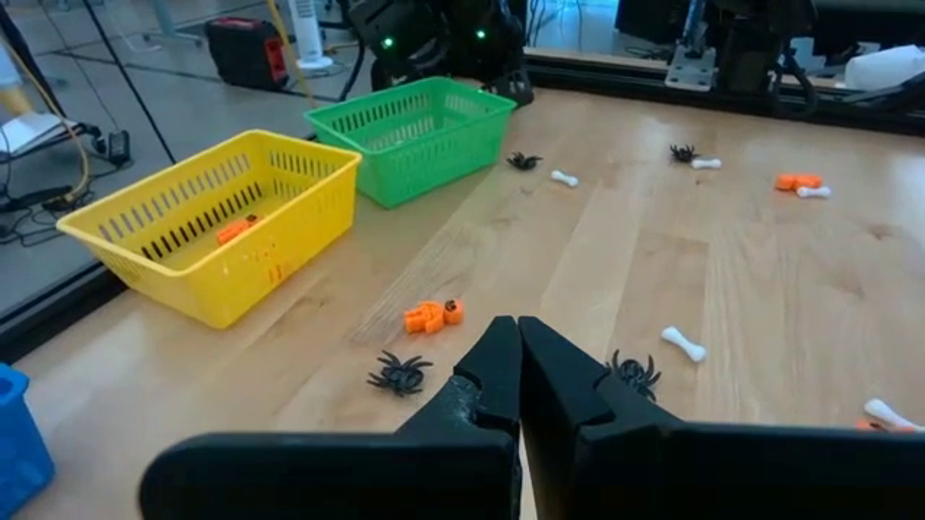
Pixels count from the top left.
With the white bone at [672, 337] as the reference, the yellow basket at [275, 178] lies to the left in the picture.
the black spider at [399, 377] is the destination; in depth from the camera, the yellow basket at [275, 178] goes closer
the green bin at [425, 117] is the destination; in depth from the camera, the white bone goes farther
Horizontally in the image, the yellow basket at [275, 178] is, relative to the green bin at [425, 117], to the left.
Sliding the green bin at [425, 117] over to the white bone would move it in the image in this vertical direction: down.
Measured against the black spider, the white bone falls to the right in the image.
Looking at the image, the black spider is positioned relative to the green bin at [425, 117] in this vertical direction: down.
